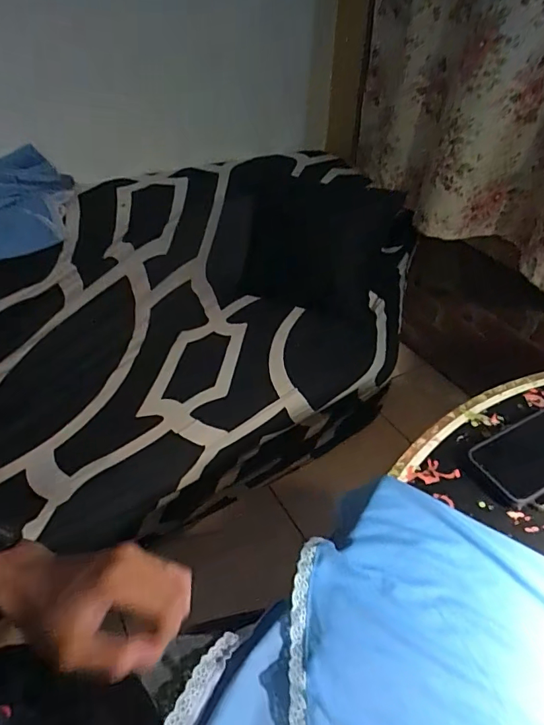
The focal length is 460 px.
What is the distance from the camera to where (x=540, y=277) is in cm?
89.5

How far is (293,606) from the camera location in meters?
0.400

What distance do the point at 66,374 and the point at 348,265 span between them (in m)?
0.769

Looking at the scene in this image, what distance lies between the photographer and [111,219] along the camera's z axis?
1148mm

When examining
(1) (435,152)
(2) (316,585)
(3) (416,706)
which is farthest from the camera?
(1) (435,152)

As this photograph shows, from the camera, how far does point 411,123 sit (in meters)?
1.087

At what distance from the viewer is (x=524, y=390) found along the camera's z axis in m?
0.616

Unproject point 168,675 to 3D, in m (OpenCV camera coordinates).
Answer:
(-0.085, 0.257, 0.379)

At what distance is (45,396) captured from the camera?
3.251 ft

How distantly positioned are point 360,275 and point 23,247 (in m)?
0.827

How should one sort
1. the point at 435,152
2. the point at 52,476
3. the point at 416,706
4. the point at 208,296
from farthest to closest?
the point at 208,296 → the point at 435,152 → the point at 52,476 → the point at 416,706

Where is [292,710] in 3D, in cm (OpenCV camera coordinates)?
(1.5, 25.8, 34.2)

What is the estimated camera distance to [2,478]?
85.7 cm

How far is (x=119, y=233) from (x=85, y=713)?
101.2cm

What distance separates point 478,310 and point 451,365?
217mm

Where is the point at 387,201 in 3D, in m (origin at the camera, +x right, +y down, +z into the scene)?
(0.291, -0.404, 1.161)

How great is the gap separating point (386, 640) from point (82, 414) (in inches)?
30.41

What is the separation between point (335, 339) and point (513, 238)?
0.481 m

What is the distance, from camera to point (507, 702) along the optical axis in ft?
1.140

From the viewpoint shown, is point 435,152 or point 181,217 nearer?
point 435,152

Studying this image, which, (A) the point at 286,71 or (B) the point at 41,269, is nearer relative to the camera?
(B) the point at 41,269

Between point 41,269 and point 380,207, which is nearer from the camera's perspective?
point 41,269

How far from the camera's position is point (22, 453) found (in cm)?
88.7
